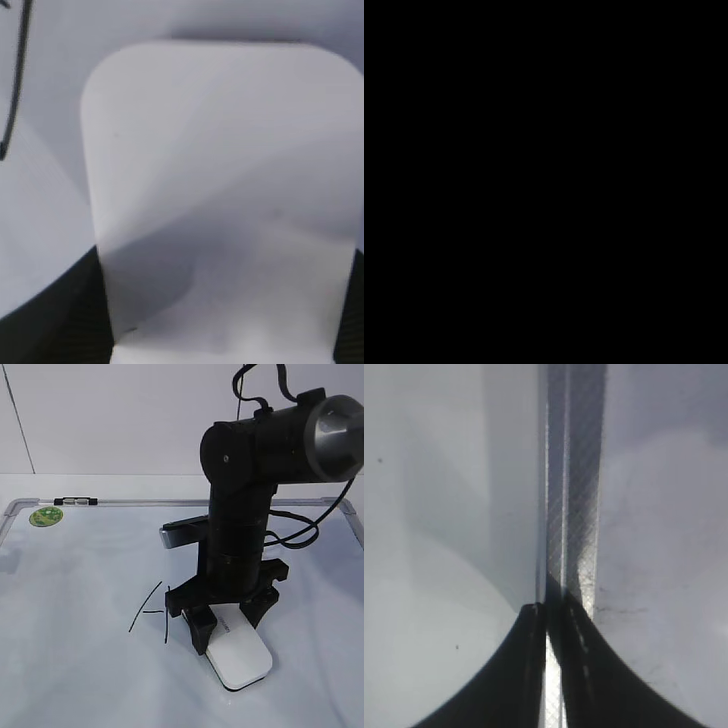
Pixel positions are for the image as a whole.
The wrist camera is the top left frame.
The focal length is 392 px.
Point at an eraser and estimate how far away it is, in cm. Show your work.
Position in the image: (231, 177)
Opposite edges: (92, 212), (361, 212)
Size in the image = 361 - 92 = 269 px
Actual size: about 6.2 cm
Distance from the camera = focal length * actual size / size in the image = 392 * 6.2 / 269 = 9.0 cm
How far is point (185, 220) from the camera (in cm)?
9.1
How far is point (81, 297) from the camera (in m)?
0.085
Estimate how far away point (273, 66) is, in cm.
7.8
